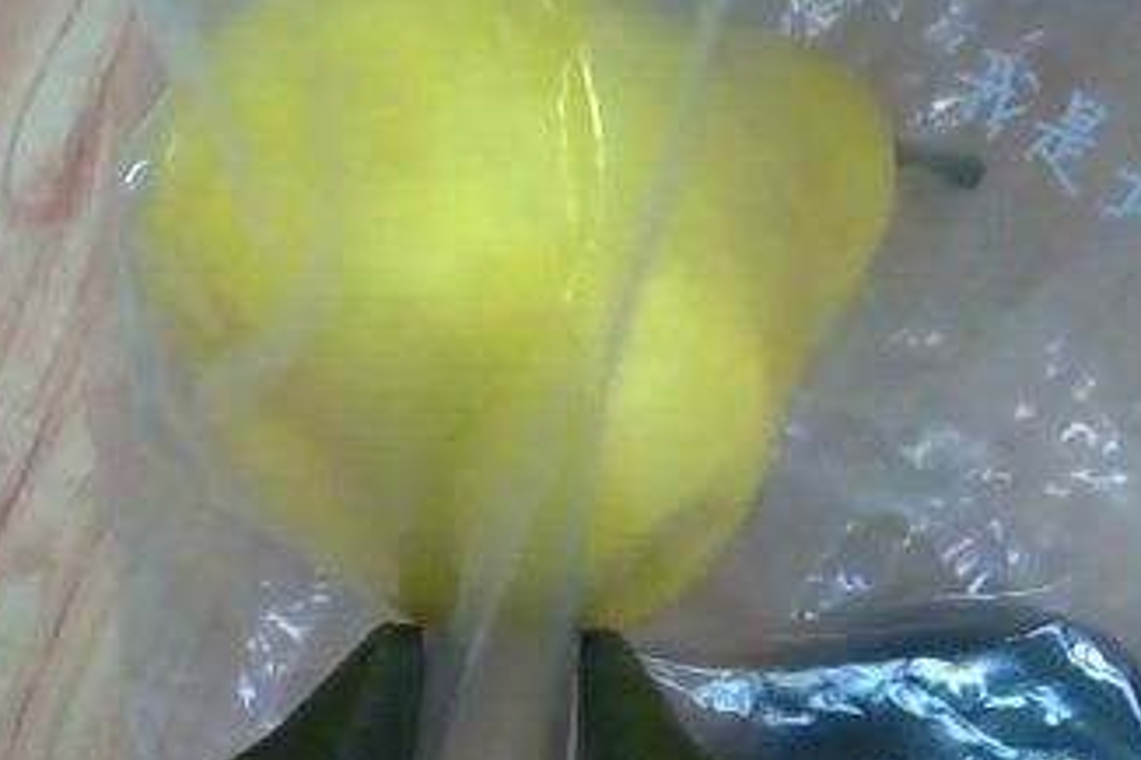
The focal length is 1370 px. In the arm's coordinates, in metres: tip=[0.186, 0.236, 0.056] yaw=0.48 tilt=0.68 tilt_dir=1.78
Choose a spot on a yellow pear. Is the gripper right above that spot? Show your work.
Yellow pear: at (502, 250)
Going straight down, the gripper lands at: (494, 661)
Offset right in the picture: about 0.001 m
Offset up in the picture: about 0.045 m
Picture right, in the arm's axes = (cos(yaw), sin(yaw)) = (cos(0.48), sin(0.48)) = (0.887, 0.462)
Picture up, in the arm's axes = (-sin(yaw), cos(yaw)) = (-0.462, 0.887)
Move = offset right * picture right + offset up * picture up = 0.001 * (0.887, 0.462) + 0.045 * (-0.462, 0.887) = (-0.020, 0.040) m
Target = tip + move = (0.186, 0.236) + (-0.020, 0.040) = (0.166, 0.276) m
Distance to move = sqrt((-0.020)^2 + 0.040^2) = 0.045 m
Lined up (within 0.02 m)? 0.045 >= 0.02, so no
